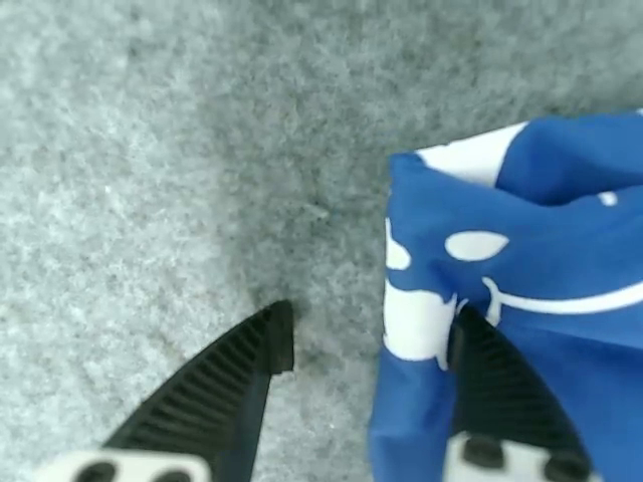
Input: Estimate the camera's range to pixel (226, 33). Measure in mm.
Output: 121mm
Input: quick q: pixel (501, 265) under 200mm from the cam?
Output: Yes
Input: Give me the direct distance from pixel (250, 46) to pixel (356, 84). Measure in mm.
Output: 30mm
